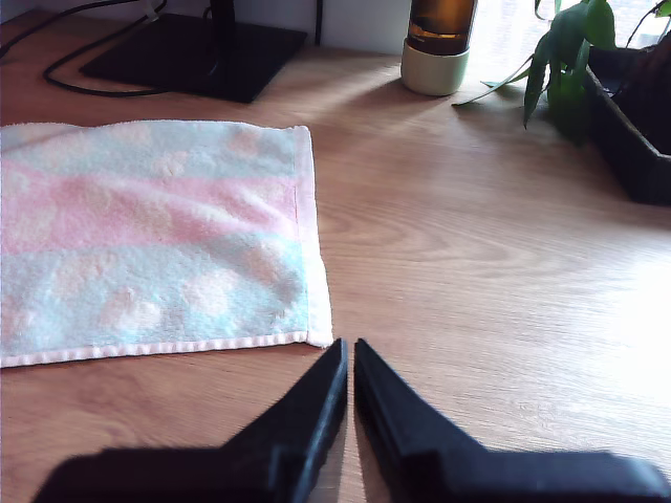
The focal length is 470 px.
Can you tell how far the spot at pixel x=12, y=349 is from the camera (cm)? About 21 centimetres.
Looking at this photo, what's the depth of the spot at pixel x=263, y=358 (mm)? About 225 millimetres.
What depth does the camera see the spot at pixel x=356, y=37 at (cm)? About 53 centimetres.
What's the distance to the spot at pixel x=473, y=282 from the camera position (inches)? About 11 inches.
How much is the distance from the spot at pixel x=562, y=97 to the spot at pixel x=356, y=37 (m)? About 0.24 metres.
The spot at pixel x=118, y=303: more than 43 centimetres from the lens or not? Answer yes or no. No.
